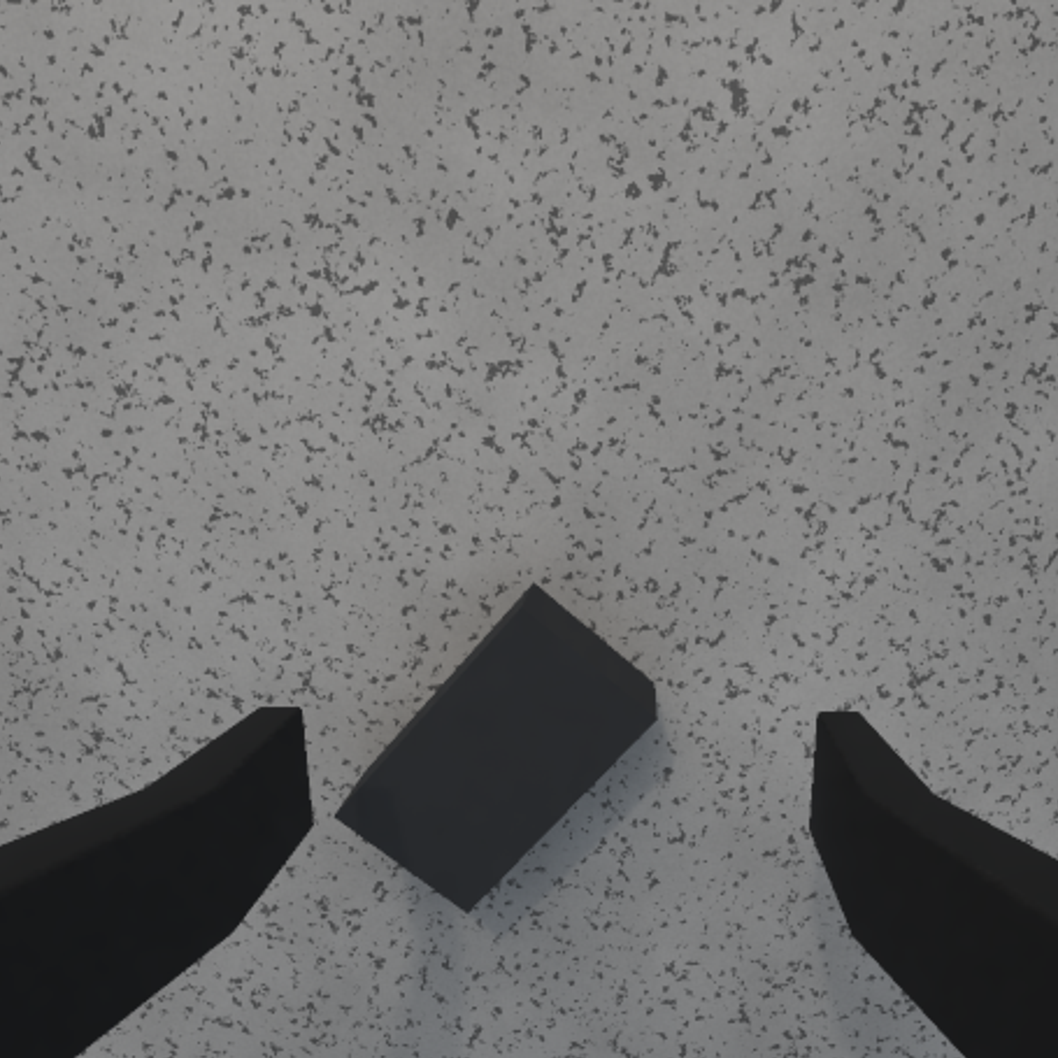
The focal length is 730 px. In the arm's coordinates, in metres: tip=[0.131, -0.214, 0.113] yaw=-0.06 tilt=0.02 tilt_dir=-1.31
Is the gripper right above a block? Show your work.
Block: pixel (501, 749)
Going straight down, the gripper lands at: (572, 705)
Gap right in the picture ≈ -0.012 m
Gap up in the picture ≈ -0.009 m
Picture right, in the arm's axes = (cos(yaw), sin(yaw)) = (cos(-0.06), sin(-0.06)) = (0.998, -0.060)
Picture up, in the arm's axes = (-sin(yaw), cos(yaw)) = (0.060, 0.998)
Move = gap right × picture right + gap up × picture up = -0.012 × (0.998, -0.060) + (-0.009) × (0.060, 0.998) = (-0.013, -0.008) m
New position = tip + move = (0.131, -0.214) + (-0.013, -0.008) = (0.118, -0.222) m
Length of the move = √((-0.013)² + (-0.008)²) = 0.015 m
Lined up (within 0.02 m)? 0.015 < 0.02, so yes
